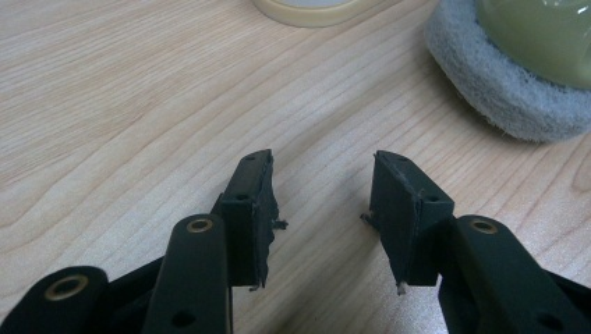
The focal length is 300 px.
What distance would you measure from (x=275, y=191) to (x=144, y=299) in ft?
0.194

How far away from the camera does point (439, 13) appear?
129 mm

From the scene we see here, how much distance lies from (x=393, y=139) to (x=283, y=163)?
4.6 cm

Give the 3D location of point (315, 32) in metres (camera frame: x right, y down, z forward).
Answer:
(0.010, -0.067, 0.151)

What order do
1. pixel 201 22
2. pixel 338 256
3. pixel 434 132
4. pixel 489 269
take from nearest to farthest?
pixel 489 269
pixel 338 256
pixel 434 132
pixel 201 22

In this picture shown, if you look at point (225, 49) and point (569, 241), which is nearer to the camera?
point (569, 241)

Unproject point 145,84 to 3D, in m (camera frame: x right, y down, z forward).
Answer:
(-0.067, -0.037, 0.134)

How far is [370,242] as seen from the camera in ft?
0.344

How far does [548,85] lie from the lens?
4.12 inches

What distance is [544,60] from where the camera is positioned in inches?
3.99

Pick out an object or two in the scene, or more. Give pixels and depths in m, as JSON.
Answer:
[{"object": "worktop", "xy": [140, 105], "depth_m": 0.129}]

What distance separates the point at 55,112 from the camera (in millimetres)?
127

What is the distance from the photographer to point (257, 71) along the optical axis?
0.456ft

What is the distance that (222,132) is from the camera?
0.124 m

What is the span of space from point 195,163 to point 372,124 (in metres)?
0.074

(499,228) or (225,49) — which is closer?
(499,228)

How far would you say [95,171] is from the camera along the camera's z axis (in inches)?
4.53

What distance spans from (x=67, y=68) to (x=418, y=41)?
0.167 metres
